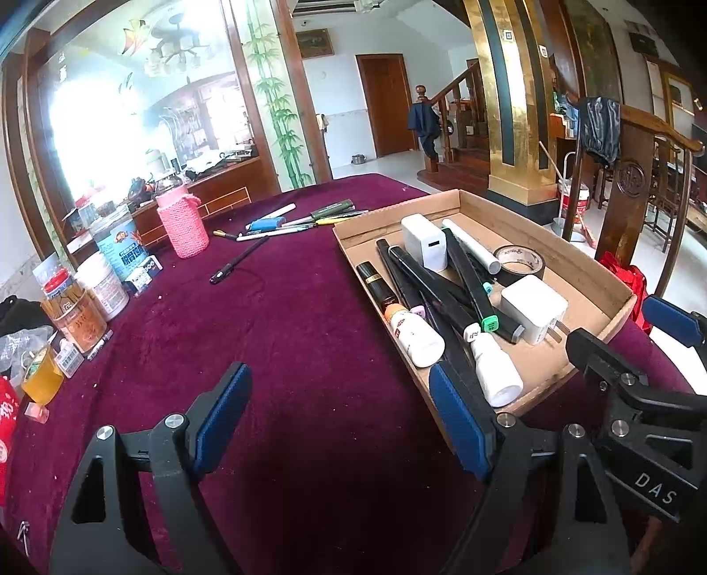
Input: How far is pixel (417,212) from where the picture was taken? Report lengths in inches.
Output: Approximately 14.3 inches.
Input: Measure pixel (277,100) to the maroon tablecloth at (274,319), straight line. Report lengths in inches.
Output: Around 50.0 inches.
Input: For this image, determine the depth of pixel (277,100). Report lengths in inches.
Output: Approximately 42.4 inches.
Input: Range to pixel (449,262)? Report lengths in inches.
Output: About 10.6 inches from the camera.
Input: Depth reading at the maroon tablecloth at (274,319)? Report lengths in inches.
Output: 11.1 inches, roughly.
